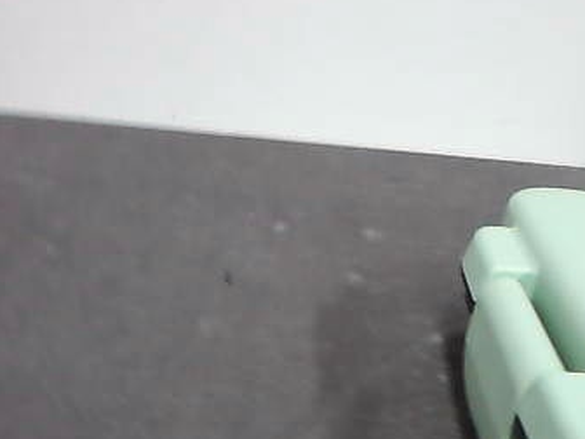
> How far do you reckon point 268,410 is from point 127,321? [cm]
My estimate is 10.0 centimeters.
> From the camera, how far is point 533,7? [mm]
The depth is 679 millimeters.
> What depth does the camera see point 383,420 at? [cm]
That's 35.0 centimeters.
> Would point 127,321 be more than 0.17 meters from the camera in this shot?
Yes.
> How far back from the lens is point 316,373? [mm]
381 millimeters.
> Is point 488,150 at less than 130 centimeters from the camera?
Yes.
